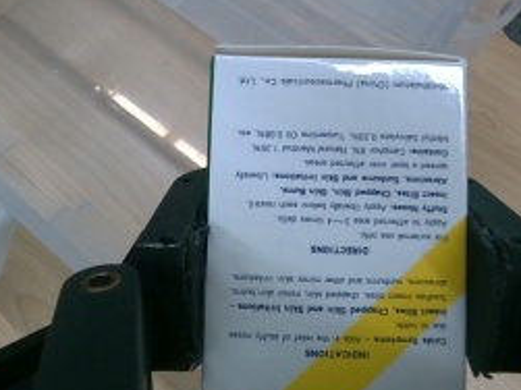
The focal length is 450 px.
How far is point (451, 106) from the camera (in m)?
0.084
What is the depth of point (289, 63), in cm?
8.4
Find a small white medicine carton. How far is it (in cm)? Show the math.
Pixel: (335, 274)
Edge pixels: (209, 232), (463, 235)
Size in pixels = sqrt((463 - 209)^2 + (235 - 232)^2) = 254 px
True size: about 4.6 cm
Distance from the camera = focal length * true size / size in pixels = 450 * 4.6 / 254 = 8.1 cm
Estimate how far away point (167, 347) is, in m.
0.075
